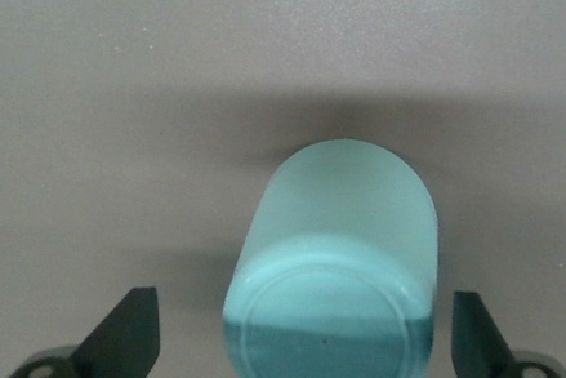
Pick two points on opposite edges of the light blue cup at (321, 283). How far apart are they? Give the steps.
Physical span ≈ 5.2 cm
Edges: (234, 276), (433, 292)
Span in the image = √((433 - 234)² + (292 - 276)²) = 200 px
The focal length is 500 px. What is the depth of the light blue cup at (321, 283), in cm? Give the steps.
Depth = focal length × physical span / span in the image = 500 × 5.2 / 200 = 13.0 cm
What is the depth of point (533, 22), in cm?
19.2
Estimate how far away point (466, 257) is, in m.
0.208
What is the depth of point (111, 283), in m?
0.221
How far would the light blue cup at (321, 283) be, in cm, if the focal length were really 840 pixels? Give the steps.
Depth = focal length × physical span / span in the image = 840 × 5.2 / 200 = 21.8 cm
